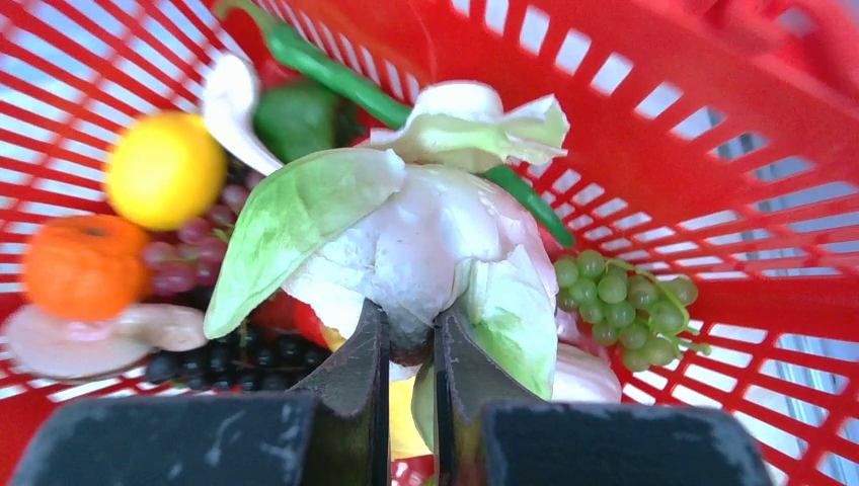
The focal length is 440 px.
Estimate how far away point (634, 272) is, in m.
0.304
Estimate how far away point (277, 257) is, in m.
0.129
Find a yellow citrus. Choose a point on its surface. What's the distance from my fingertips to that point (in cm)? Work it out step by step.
Where the fingertips would meet: pixel (418, 306), depth ≈ 14.9 cm
Yellow citrus: pixel (165, 171), depth ≈ 27.6 cm
Ahead = object depth - fingertip depth = 27.6 - 14.9 = 12.7 cm
Right of the fingertips ≈ -16.4 cm
Down from the fingertips ≈ -6.8 cm
Straight-line distance = √(ahead² + right² + down²) = √(12.7² + (-16.4)² + (-6.8)²) = 21.8 cm
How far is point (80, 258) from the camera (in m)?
0.255
